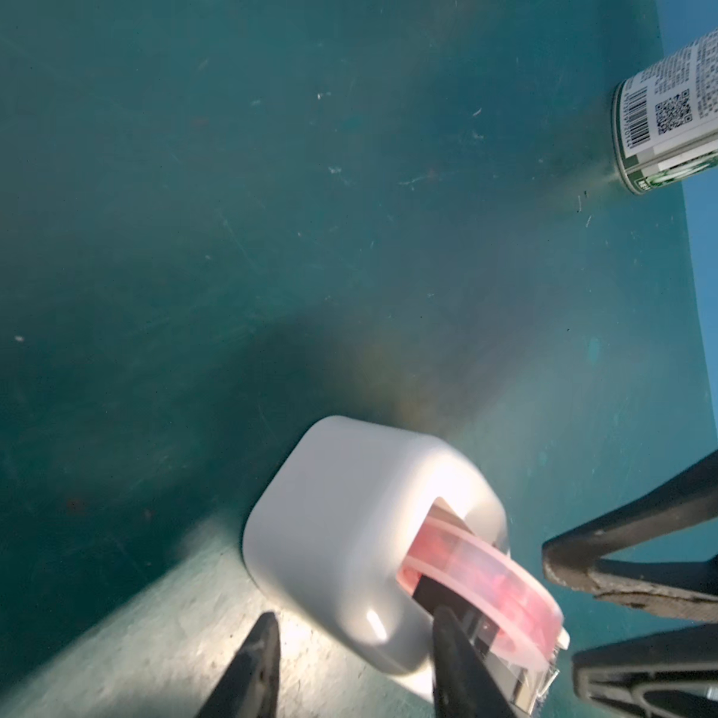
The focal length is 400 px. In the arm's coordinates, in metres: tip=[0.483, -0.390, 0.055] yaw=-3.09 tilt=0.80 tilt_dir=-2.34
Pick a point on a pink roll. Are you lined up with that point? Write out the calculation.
Pink roll: pixel (472, 578)
Going straight down, the gripper lands at: (359, 595)
Error right in the image ≈ 0.022 m
Error up in the image ≈ 0.004 m
Image right, in the arm's axes = (cos(yaw), sin(yaw)) = (cos(-3.09), sin(-3.09)) = (-0.999, -0.052)
Image up, in the arm's axes = (-sin(yaw), cos(yaw)) = (0.052, -0.999)
Move = error right × image right + error up × image up = 0.022 × (-0.999, -0.052) + 0.004 × (0.052, -0.999) = (-0.022, -0.005) m
Target = tip + move = (0.483, -0.390) + (-0.022, -0.005) = (0.461, -0.395) m
Distance to move = √((-0.022)² + (-0.005)²) = 0.023 m
Lined up (within 0.02 m)? 0.023 ≥ 0.02, so no
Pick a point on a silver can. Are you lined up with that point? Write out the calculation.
Silver can: pixel (688, 101)
Going straight down, the gripper lands at: (359, 595)
Error right in the image ≈ 0.231 m
Error up in the image ≈ 0.199 m
Image right, in the arm's axes = (cos(yaw), sin(yaw)) = (cos(-3.09), sin(-3.09)) = (-0.999, -0.052)
Image up, in the arm's axes = (-sin(yaw), cos(yaw)) = (0.052, -0.999)
Move = error right × image right + error up × image up = 0.231 × (-0.999, -0.052) + 0.199 × (0.052, -0.999) = (-0.220, -0.211) m
Target = tip + move = (0.483, -0.390) + (-0.220, -0.211) = (0.263, -0.601) m
Distance to move = √((-0.220)² + (-0.211)²) = 0.305 m
Lined up (within 0.02 m)? 0.305 ≥ 0.02, so no
